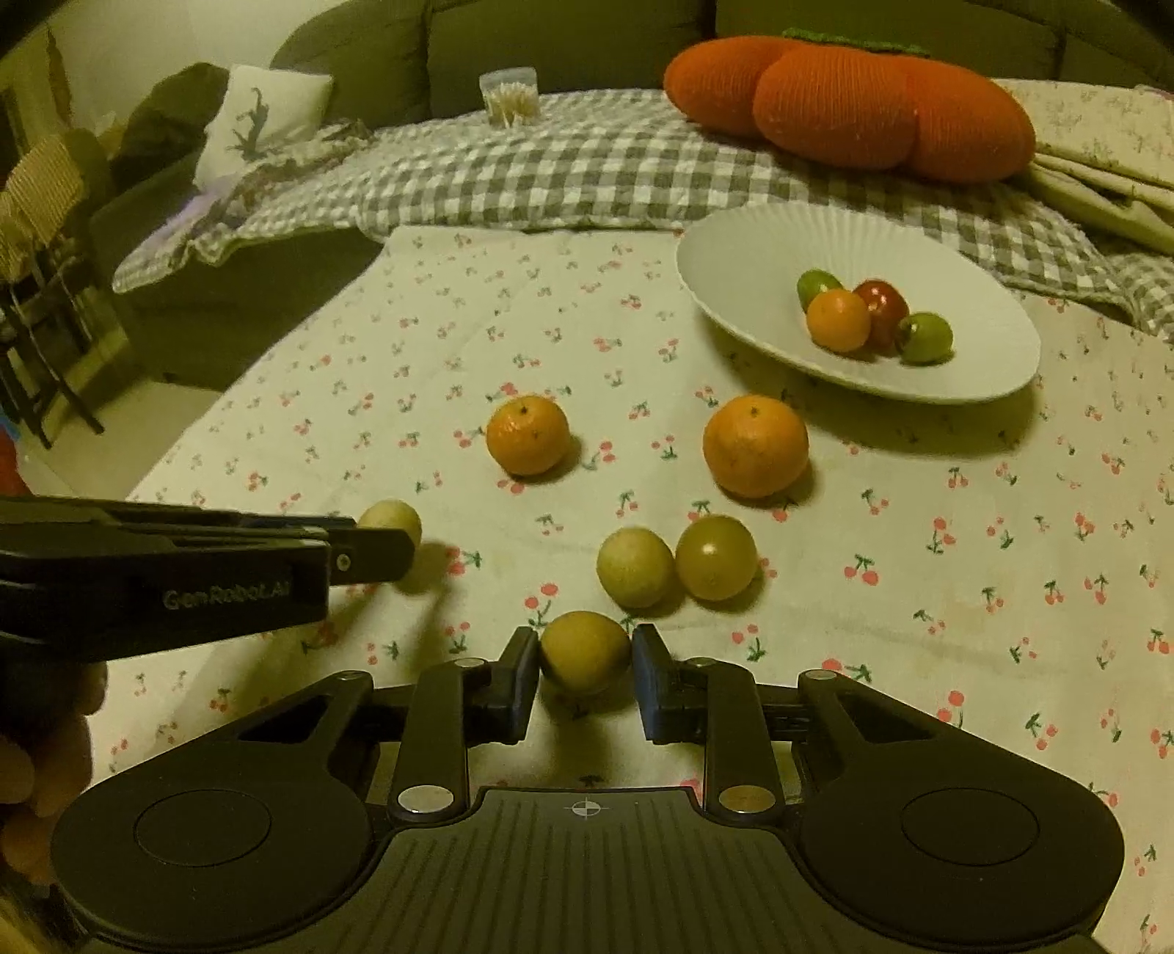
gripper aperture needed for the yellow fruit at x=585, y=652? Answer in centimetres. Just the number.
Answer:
2.2
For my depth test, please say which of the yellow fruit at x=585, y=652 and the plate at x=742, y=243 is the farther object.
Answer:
plate
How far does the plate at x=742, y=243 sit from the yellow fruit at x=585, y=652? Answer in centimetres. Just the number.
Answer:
27.3
